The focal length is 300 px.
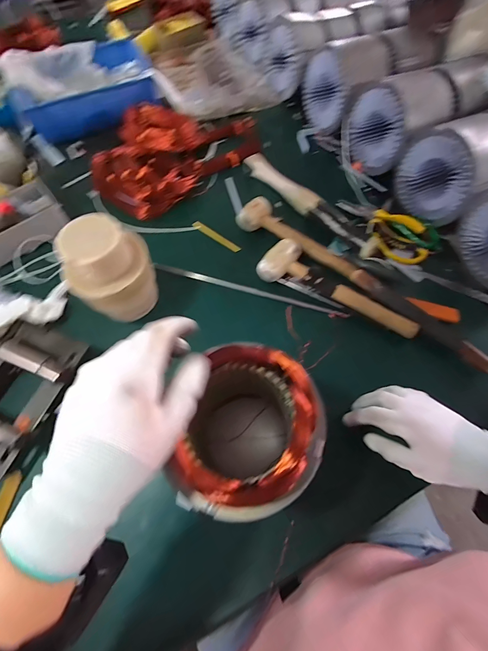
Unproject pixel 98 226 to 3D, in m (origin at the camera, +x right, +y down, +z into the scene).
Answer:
(-0.181, -0.123, 0.377)

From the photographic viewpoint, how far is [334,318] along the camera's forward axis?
0.485 m

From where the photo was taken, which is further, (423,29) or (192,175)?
(423,29)

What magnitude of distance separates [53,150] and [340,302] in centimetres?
74.8

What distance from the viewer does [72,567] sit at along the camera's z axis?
0.191 m

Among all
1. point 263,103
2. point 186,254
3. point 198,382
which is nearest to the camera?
point 198,382

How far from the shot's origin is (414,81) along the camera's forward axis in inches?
23.60

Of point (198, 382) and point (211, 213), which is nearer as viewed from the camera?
point (198, 382)

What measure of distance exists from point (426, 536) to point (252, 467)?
365mm

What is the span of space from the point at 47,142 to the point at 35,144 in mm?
27

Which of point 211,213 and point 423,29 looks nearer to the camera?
point 211,213

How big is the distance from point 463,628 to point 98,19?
160.3 cm

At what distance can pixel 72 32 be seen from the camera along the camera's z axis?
3.208 ft

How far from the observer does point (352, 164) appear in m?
0.681

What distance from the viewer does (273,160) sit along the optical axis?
70.2 cm

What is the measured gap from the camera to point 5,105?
2.255ft

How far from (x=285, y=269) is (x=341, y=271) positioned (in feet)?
0.304

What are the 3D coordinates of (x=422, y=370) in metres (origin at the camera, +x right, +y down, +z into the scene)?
(0.272, 0.069, 0.461)

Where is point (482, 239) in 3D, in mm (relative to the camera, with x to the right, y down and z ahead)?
(383, -138, 485)

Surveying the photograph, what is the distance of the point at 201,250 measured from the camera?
1.888 ft

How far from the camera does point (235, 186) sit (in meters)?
0.633

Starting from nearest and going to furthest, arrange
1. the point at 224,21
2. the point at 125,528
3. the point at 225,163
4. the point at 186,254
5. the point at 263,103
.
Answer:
the point at 125,528 → the point at 186,254 → the point at 225,163 → the point at 263,103 → the point at 224,21

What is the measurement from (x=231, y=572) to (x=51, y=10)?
154.1 centimetres
